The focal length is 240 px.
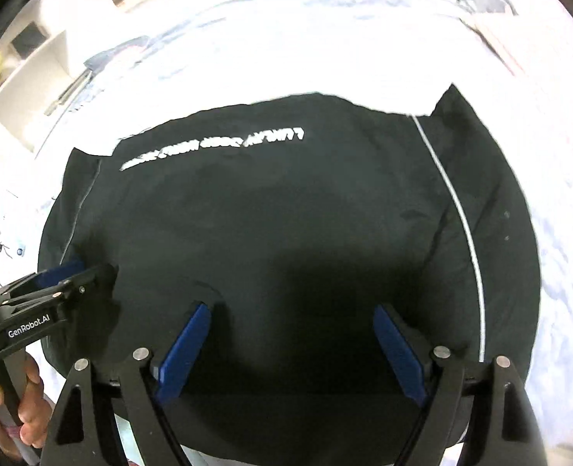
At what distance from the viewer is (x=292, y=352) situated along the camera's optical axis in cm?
12.5

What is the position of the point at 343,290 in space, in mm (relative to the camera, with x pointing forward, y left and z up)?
(140, -35, -35)

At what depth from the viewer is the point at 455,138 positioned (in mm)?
173

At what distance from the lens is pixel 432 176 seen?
0.17 meters

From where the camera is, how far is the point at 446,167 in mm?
167

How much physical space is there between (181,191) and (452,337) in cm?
22.8

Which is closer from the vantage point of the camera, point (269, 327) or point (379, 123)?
point (269, 327)

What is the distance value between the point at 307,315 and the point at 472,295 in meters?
0.12

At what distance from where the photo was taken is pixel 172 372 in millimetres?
67

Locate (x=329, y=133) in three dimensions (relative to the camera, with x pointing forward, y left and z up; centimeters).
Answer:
(19.3, -3.7, 8.6)

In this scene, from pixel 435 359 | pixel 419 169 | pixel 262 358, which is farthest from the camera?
pixel 419 169

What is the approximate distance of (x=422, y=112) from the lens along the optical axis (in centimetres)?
22.0

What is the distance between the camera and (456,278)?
131mm

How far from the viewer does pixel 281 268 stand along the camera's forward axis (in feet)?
0.49

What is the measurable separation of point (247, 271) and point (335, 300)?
58 mm

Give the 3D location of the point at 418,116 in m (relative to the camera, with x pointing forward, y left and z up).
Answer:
(0.195, -0.134, 0.121)

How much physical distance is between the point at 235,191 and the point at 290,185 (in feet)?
0.14

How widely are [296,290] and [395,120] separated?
0.602ft

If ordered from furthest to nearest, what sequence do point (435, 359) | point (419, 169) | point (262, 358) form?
point (419, 169)
point (262, 358)
point (435, 359)

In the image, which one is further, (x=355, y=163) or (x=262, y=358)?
(x=355, y=163)

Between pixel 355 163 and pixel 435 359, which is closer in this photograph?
pixel 435 359

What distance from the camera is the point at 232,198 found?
0.17 meters

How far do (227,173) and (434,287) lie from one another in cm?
17.5
